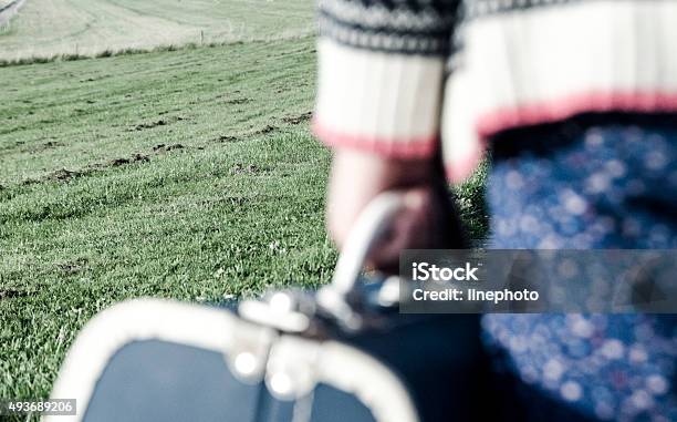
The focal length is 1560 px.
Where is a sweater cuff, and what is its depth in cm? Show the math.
Position in the image: (378, 101)
Opposite edges: (319, 80), (438, 121)
Size in the image = sqrt((438 - 319)^2 + (121 - 80)^2) = 126 px
Actual size ≈ 9.5 cm
Distance = focal length * actual size / size in the image = 1560 * 9.5 / 126 = 117.6 cm
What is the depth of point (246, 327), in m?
1.217
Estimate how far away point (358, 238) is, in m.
1.174
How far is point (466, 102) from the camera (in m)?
1.166
